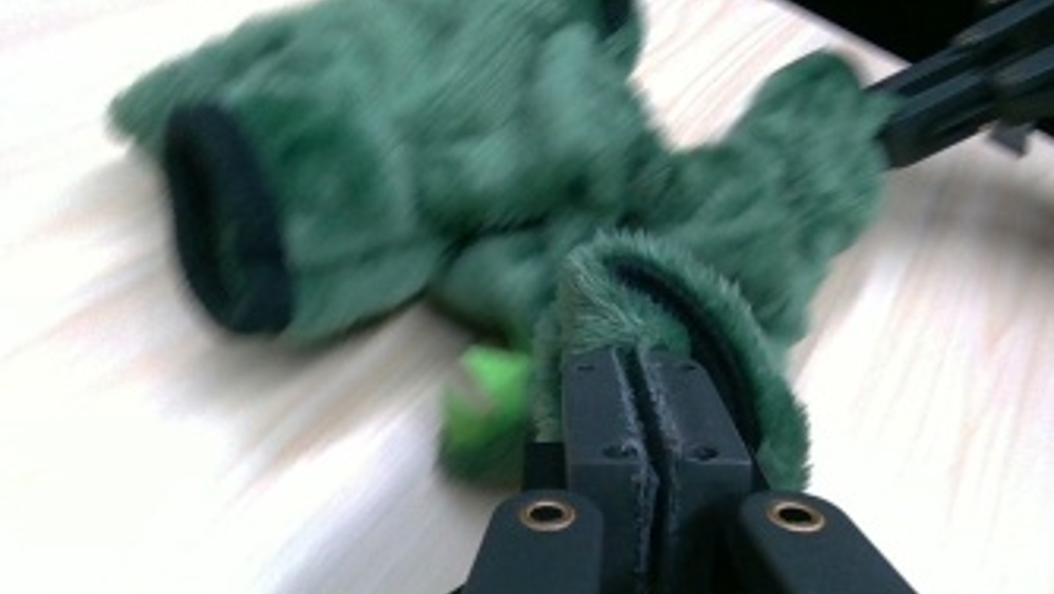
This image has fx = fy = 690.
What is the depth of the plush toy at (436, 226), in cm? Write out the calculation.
Actual size ≈ 18.1 cm
Edge pixels: (174, 216), (848, 242)
Size in pixels = √((848 − 174)² + (242 − 216)²) = 675 px
Distance = focal length × actual size ÷ size in pixels = 690 × 18.1 ÷ 675 = 18.5 cm
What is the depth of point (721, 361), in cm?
12.5
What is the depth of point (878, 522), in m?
0.196
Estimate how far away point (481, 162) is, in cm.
17.2
